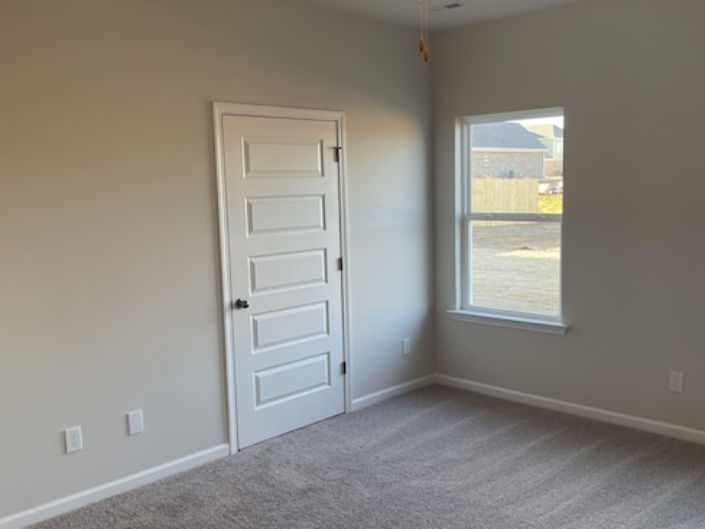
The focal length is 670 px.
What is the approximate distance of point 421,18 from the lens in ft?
14.3

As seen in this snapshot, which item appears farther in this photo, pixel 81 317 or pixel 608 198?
pixel 608 198

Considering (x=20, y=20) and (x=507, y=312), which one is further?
(x=507, y=312)

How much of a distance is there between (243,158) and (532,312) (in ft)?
7.25

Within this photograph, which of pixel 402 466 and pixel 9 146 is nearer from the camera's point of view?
pixel 9 146

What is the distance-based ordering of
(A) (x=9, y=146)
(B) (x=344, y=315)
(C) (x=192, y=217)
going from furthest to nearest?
(B) (x=344, y=315), (C) (x=192, y=217), (A) (x=9, y=146)

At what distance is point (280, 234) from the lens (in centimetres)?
402

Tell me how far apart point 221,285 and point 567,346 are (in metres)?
2.25

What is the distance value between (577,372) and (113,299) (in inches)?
112

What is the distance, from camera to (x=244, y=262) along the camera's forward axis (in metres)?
3.86

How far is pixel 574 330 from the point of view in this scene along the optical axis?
4.28 metres

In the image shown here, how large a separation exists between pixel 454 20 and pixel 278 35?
127 cm

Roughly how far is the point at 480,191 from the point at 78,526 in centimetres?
324

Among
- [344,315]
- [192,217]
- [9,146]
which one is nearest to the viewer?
[9,146]

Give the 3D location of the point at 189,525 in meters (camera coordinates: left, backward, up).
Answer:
(0.74, -3.07, -1.19)

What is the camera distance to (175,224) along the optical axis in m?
3.54

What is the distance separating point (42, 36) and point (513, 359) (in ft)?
11.2

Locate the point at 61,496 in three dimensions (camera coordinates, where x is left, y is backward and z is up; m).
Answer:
(1.39, -3.23, -1.11)

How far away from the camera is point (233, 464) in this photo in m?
3.72

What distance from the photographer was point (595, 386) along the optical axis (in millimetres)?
4215

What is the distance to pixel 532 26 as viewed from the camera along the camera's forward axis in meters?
4.26

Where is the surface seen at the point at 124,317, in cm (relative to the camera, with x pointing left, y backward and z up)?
(114, -339, -26)

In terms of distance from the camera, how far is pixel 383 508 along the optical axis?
3.16 m
